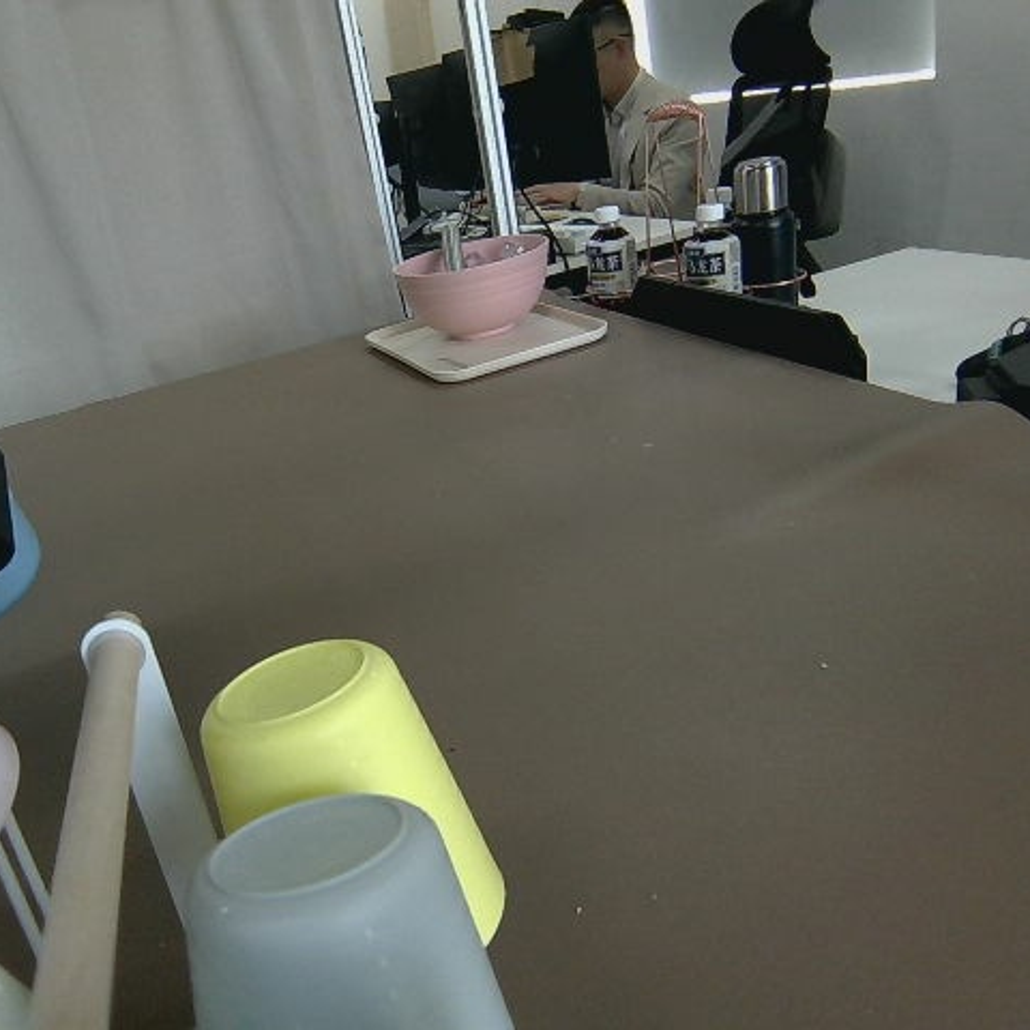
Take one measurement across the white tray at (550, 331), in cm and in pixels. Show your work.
Actual span ~ 25.3 cm
Edges: (394, 356), (606, 328)
Apparent span = sqrt((606 - 394)**2 + (356 - 328)**2) = 214 px
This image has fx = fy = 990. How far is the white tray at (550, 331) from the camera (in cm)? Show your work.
Distance = focal length * actual span / apparent span = 990 * 25.3 / 214 = 117.0 cm
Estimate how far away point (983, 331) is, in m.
1.169
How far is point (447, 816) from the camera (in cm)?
26.8
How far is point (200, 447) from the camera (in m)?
1.067
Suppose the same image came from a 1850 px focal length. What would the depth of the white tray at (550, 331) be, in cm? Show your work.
Distance = focal length * actual span / apparent span = 1850 * 25.3 / 214 = 218.7 cm
